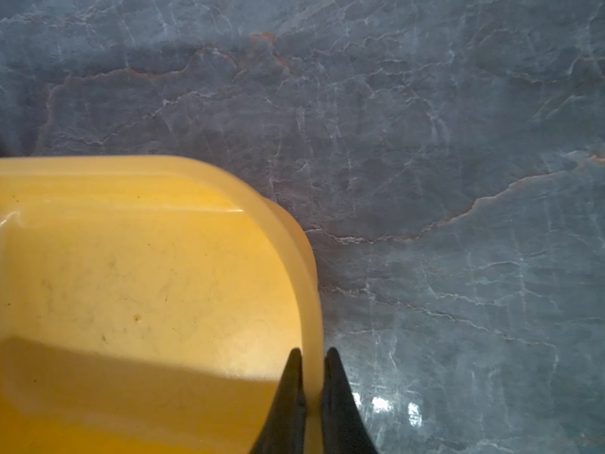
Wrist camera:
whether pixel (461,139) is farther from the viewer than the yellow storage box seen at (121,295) no
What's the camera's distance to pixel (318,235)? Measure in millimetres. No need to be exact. approx. 137 mm
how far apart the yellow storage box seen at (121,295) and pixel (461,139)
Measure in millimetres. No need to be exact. approx. 208 mm
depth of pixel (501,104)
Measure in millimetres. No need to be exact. approx. 116 mm
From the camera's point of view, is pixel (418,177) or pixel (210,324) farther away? pixel (210,324)
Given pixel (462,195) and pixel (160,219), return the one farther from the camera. pixel (160,219)
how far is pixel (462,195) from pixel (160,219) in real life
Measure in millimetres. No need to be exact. approx. 161 mm
